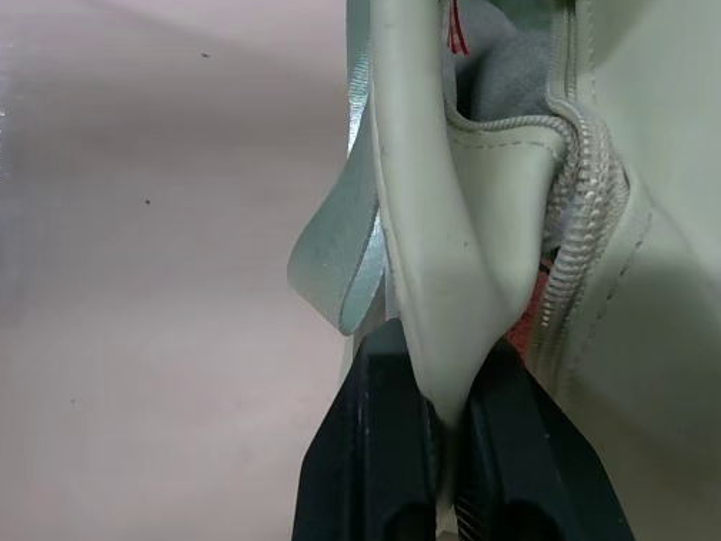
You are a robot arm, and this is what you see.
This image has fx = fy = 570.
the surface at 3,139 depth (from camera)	10.1in
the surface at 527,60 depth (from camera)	4.6in
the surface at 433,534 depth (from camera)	2.4in
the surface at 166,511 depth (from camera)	7.2in
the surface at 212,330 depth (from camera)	8.5in
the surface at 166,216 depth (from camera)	9.5in
